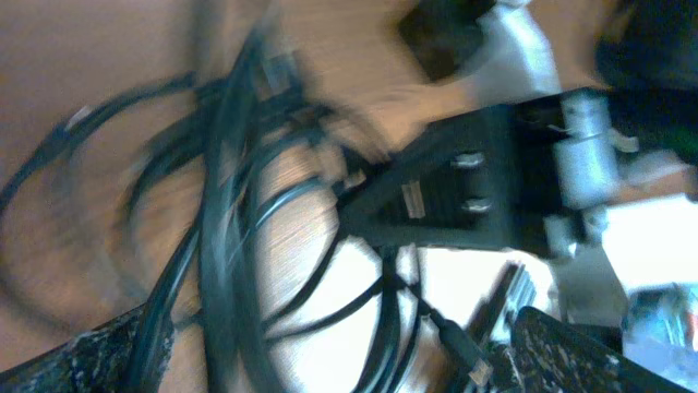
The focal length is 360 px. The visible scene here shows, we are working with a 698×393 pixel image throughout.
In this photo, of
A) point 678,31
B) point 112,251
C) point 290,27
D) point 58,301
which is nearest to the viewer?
point 678,31

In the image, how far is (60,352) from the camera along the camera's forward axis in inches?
2.48

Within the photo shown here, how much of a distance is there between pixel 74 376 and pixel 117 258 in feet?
0.70

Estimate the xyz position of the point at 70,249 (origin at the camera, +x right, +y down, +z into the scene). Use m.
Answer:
(-0.180, 0.034, 0.226)

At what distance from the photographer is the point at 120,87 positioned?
0.891 ft

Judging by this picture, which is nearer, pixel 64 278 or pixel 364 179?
pixel 364 179

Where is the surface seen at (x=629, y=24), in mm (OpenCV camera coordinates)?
(117, -72, 147)

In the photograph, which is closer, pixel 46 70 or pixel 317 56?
pixel 46 70

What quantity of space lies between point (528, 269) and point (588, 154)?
510mm

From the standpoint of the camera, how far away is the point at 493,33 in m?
0.15

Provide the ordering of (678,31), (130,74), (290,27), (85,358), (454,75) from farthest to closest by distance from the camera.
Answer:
(290,27), (130,74), (454,75), (678,31), (85,358)

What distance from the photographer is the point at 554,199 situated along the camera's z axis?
146 millimetres

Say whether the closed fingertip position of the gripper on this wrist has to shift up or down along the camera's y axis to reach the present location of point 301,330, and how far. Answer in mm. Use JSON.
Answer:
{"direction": "down", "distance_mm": 83}

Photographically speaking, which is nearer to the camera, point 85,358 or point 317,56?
point 85,358

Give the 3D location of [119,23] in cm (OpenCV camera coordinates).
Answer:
(-18.7, -14.1, 28.4)

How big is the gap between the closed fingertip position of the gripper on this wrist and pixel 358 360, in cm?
27.8

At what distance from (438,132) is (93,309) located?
0.24 m

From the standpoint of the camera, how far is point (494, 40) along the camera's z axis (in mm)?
156

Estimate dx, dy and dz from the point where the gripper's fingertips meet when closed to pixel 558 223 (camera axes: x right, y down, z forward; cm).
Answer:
(8.5, -2.3, 4.7)

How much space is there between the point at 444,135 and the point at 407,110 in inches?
14.41

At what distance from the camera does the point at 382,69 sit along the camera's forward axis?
496 millimetres

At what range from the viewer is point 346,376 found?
33.0cm

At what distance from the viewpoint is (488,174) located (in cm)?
15.6

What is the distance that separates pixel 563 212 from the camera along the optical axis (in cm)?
14.3

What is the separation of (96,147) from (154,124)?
0.04 metres

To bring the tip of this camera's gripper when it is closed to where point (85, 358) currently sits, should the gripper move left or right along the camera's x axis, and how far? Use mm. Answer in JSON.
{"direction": "left", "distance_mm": 47}

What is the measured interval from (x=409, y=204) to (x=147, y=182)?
20.9cm
